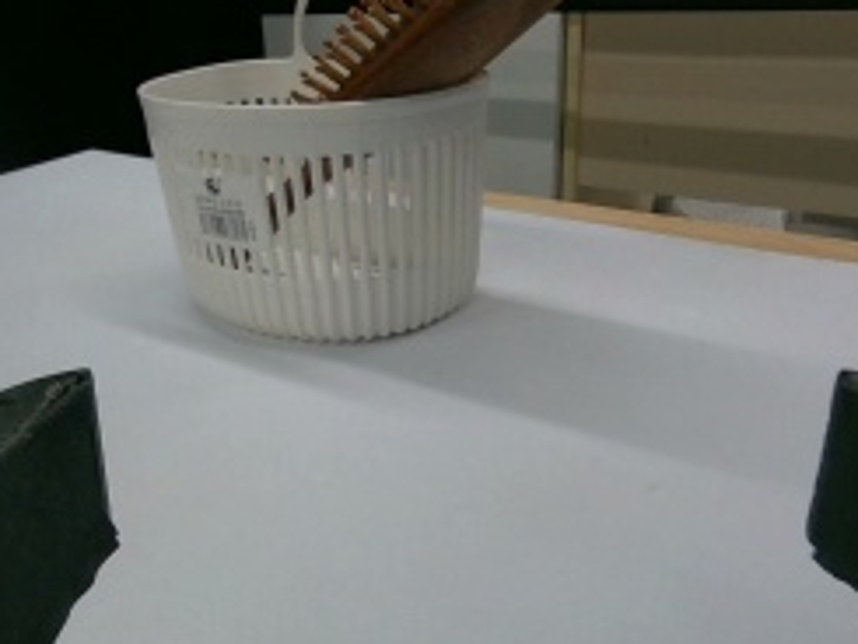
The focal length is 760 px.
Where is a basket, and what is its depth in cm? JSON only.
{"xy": [323, 194], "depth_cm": 29.2}
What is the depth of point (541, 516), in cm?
22.1
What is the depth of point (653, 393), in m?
0.276
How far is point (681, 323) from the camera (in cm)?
32.4
